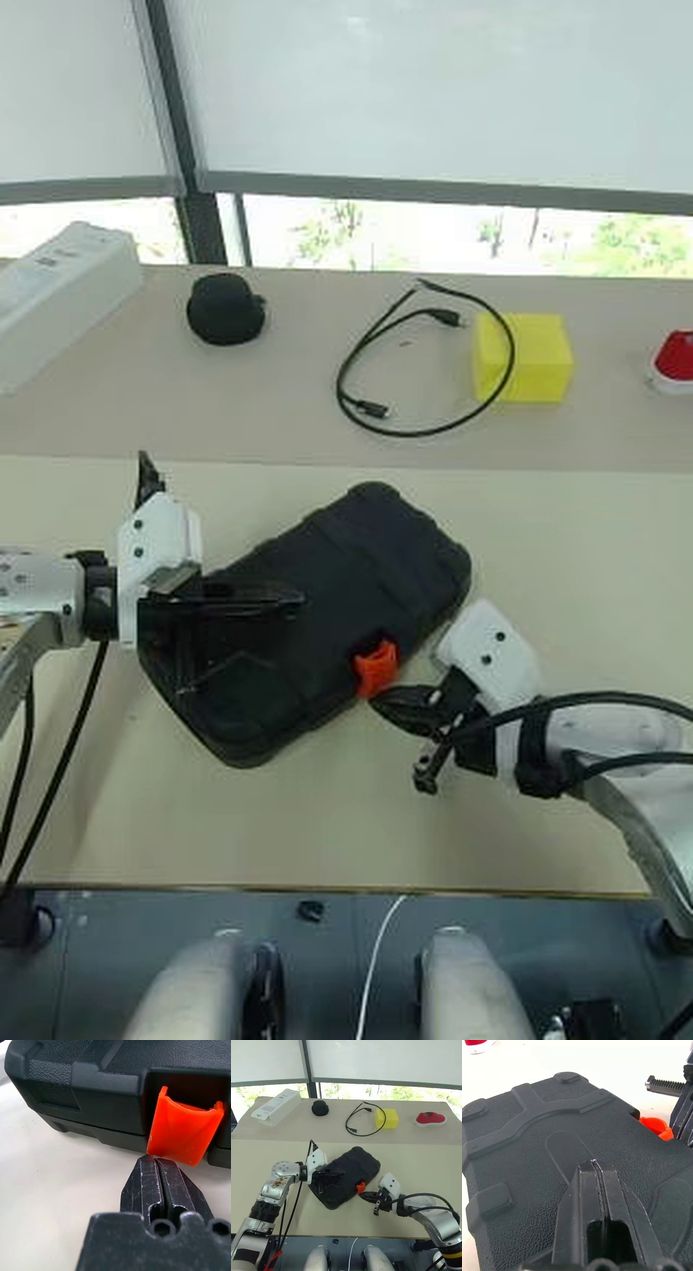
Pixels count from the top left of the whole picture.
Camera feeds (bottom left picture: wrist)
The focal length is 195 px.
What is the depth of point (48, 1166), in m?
0.140
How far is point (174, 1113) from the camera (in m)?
0.076
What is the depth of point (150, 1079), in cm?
8.5
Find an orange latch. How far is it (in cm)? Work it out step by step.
Location: (185, 1131)
Opposite edges: (152, 1119), (214, 1135)
Span in pixels = √((214 − 152)² + (1135 − 1119)²) = 64 px
Real span ≈ 2.6 cm
Distance = focal length × real span ÷ span in pixels = 195 × 2.6 ÷ 64 = 7.9 cm
